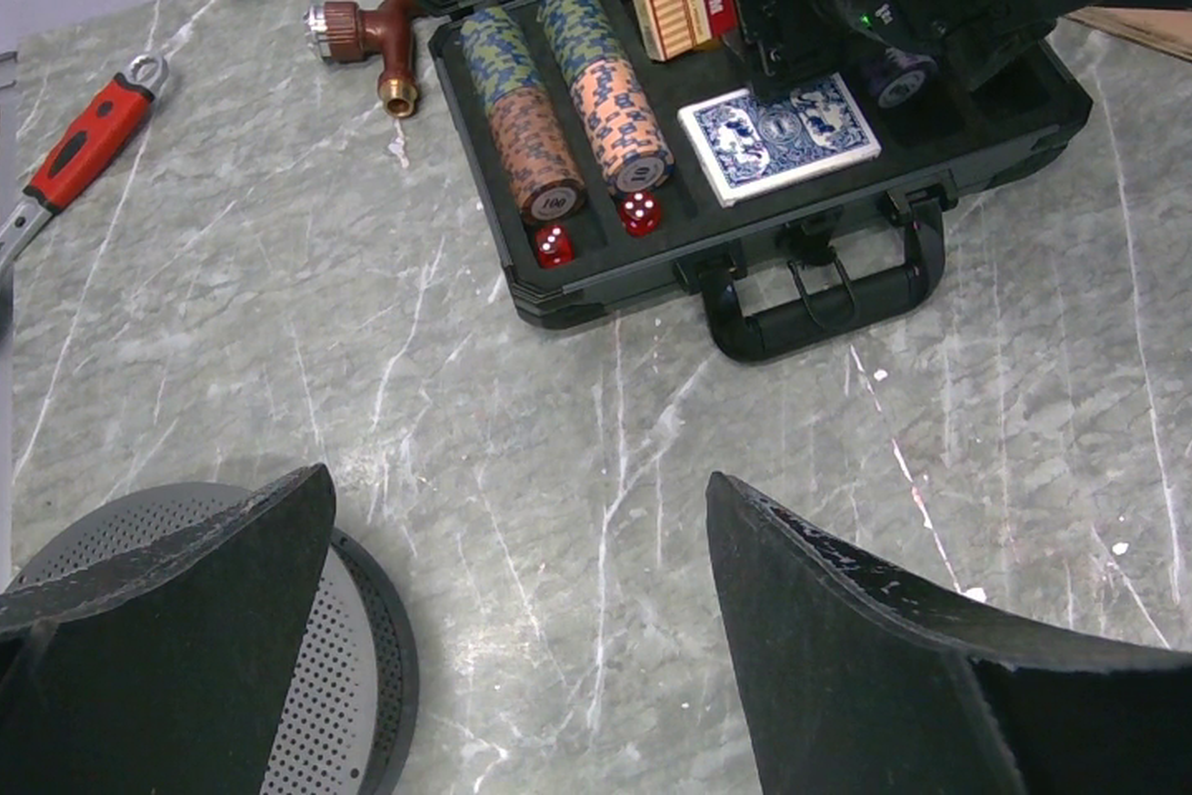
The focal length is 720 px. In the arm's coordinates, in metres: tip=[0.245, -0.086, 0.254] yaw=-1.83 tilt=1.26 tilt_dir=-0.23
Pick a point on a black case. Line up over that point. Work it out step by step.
Black case: at (964, 141)
Where the gripper would land: (569, 606)
Error right in the picture ~ 0.217 m
Error up in the picture ~ 0.236 m
Picture right, in the arm's axes = (cos(yaw), sin(yaw)) = (cos(-1.83), sin(-1.83)) = (-0.256, -0.967)
Picture up, in the arm's axes = (-sin(yaw), cos(yaw)) = (0.967, -0.256)
Move = error right * picture right + error up * picture up = 0.217 * (-0.256, -0.967) + 0.236 * (0.967, -0.256) = (0.173, -0.270) m
Target = tip + move = (0.245, -0.086) + (0.173, -0.270) = (0.418, -0.356) m
Length of the move = sqrt(0.173**2 + (-0.270)**2) = 0.321 m
Lined up before moving (within 0.02 m)? 0.321 >= 0.02, so no
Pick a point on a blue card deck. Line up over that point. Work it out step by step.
Blue card deck: at (773, 144)
Where the gripper would land: (569, 606)
Error right in the picture ~ 0.114 m
Error up in the picture ~ 0.235 m
Picture right, in the arm's axes = (cos(yaw), sin(yaw)) = (cos(-1.83), sin(-1.83)) = (-0.256, -0.967)
Picture up, in the arm's axes = (-sin(yaw), cos(yaw)) = (0.967, -0.256)
Move = error right * picture right + error up * picture up = 0.114 * (-0.256, -0.967) + 0.235 * (0.967, -0.256) = (0.198, -0.170) m
Target = tip + move = (0.245, -0.086) + (0.198, -0.170) = (0.443, -0.256) m
Length of the move = sqrt(0.198**2 + (-0.170)**2) = 0.261 m
Lined up before moving (within 0.02 m)? 0.261 >= 0.02, so no
